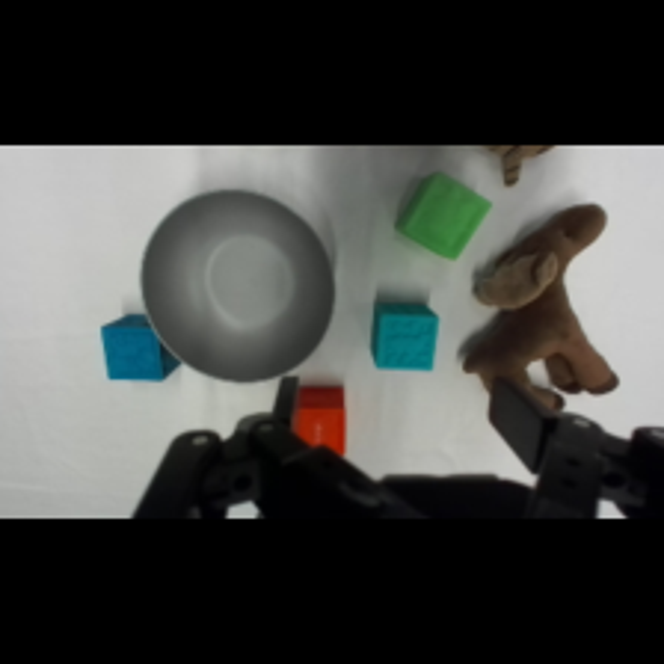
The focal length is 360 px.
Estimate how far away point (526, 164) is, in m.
0.344
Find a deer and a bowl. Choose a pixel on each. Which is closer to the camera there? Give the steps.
Deer: at (540, 303), depth ≈ 33.8 cm
Bowl: at (238, 286), depth ≈ 38.3 cm
Depths: 33.8 < 38.3
Closer: deer
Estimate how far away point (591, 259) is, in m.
0.369
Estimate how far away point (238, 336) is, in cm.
39.4
